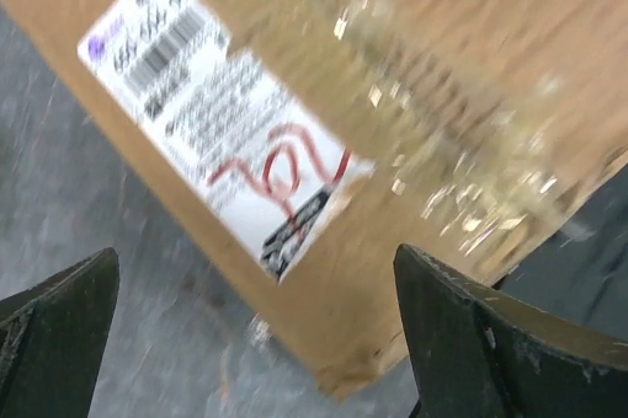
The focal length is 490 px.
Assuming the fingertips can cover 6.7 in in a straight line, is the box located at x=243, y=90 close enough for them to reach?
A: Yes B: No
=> A
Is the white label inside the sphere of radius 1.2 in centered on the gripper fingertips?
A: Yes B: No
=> B
